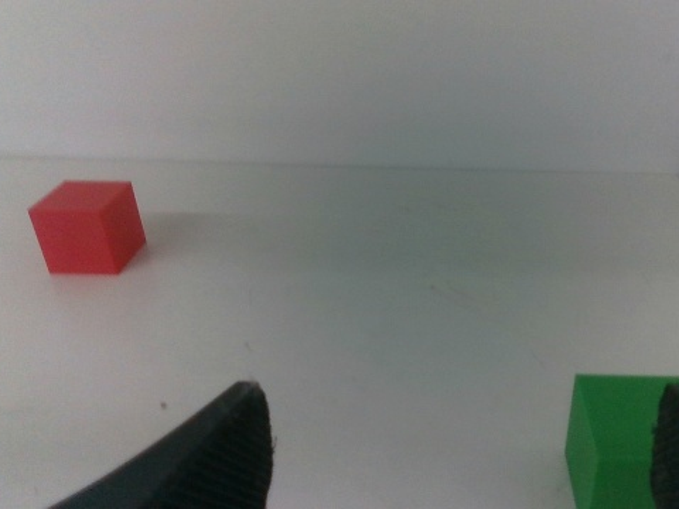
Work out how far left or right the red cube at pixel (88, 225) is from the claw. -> 24.2 cm to the left
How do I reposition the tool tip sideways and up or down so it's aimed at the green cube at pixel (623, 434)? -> 7.0 cm to the right, 8.2 cm down
